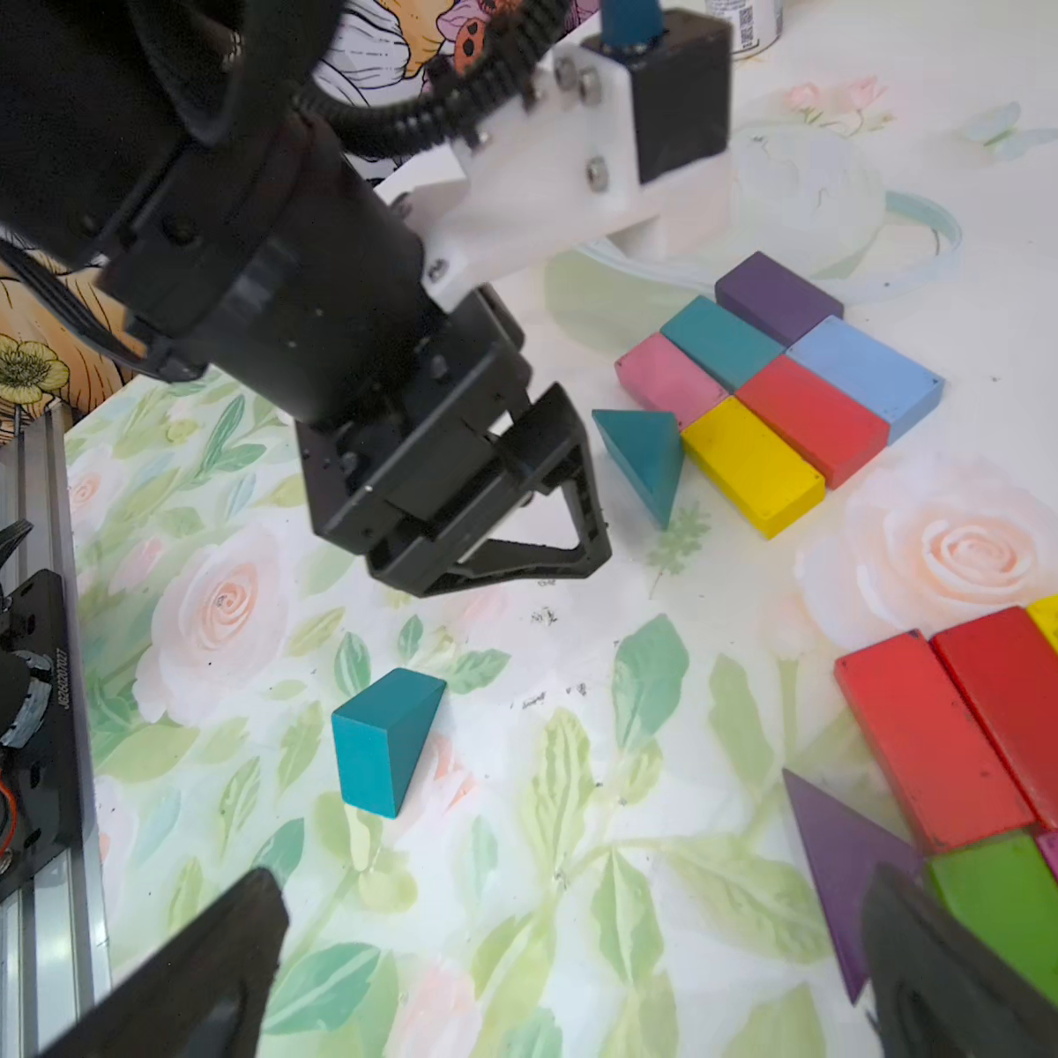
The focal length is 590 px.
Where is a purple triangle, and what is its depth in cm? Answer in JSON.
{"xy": [839, 851], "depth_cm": 16.6}
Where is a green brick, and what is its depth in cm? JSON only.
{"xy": [1019, 918], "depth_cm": 15.8}
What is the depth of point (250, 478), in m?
0.384
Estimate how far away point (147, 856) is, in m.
0.279
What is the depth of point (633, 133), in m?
0.144
